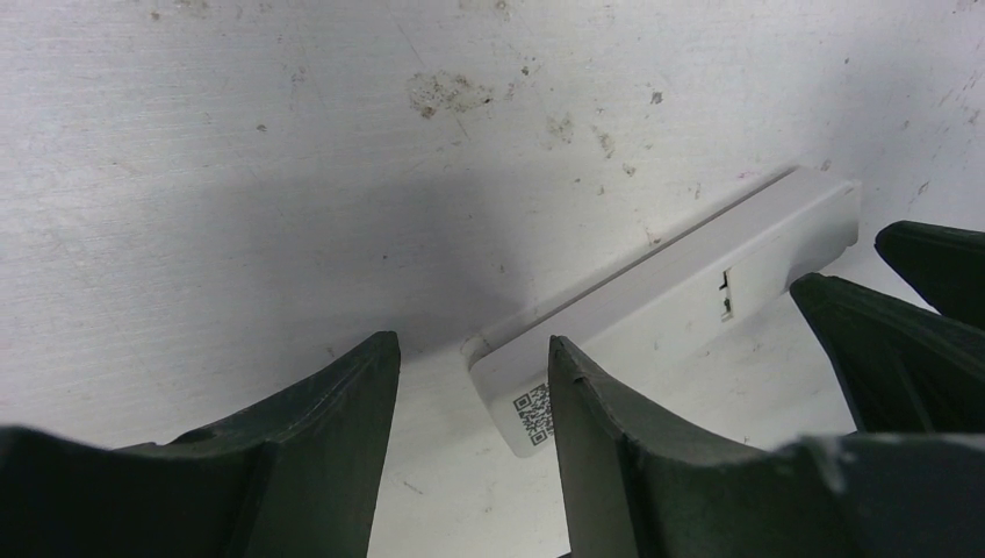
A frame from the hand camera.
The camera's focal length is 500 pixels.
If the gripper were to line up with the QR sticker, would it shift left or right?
right
